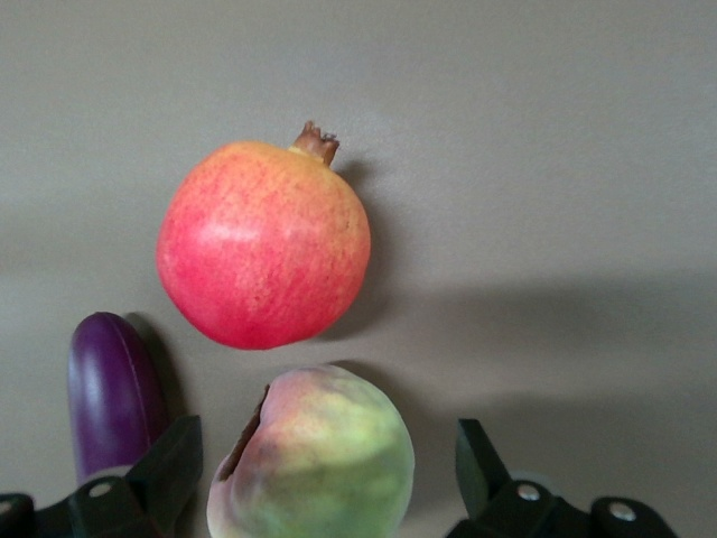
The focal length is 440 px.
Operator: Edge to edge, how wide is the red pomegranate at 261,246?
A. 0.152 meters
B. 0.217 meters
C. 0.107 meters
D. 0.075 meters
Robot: D
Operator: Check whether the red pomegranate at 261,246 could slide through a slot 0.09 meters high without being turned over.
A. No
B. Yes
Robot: B
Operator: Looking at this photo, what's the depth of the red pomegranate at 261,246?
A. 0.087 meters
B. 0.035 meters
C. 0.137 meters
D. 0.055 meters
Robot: C
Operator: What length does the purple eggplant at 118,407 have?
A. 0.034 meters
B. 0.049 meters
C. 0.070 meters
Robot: C
